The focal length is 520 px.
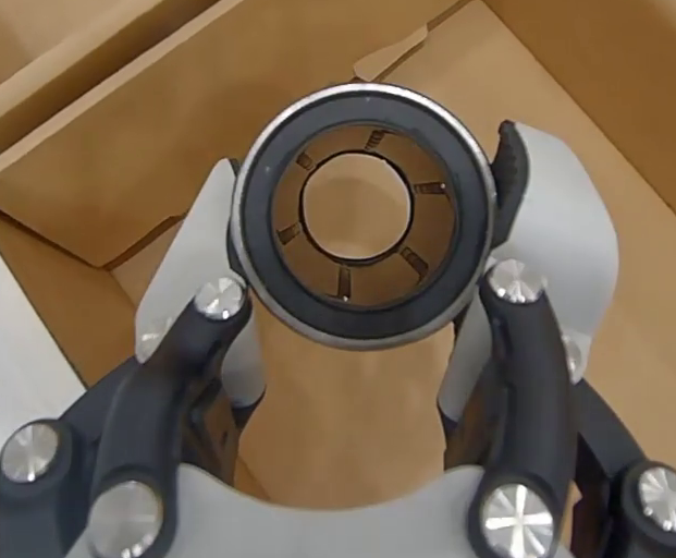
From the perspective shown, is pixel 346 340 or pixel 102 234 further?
pixel 102 234

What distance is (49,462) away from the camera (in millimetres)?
77

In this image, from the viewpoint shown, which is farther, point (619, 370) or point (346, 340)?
point (619, 370)

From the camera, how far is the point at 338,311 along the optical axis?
108mm

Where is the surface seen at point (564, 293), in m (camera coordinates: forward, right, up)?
(0.094, 0.040, -0.003)

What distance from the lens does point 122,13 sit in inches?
5.87

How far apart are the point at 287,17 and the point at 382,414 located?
6.02 inches

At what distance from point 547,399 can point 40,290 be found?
0.140 m

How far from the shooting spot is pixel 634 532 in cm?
7.1

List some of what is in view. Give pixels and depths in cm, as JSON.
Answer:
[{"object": "grey metal sleeve", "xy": [260, 216], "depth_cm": 10.6}]

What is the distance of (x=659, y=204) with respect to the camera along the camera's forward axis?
0.213 meters

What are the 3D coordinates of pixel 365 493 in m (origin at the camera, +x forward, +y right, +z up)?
(0.218, 0.010, -0.080)

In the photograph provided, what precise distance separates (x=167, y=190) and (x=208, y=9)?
0.241 ft

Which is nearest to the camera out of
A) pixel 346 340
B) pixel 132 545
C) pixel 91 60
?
pixel 132 545

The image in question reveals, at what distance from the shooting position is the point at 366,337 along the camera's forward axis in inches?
4.30

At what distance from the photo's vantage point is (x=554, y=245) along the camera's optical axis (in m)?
0.094

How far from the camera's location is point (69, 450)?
0.256ft

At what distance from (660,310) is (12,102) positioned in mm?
249
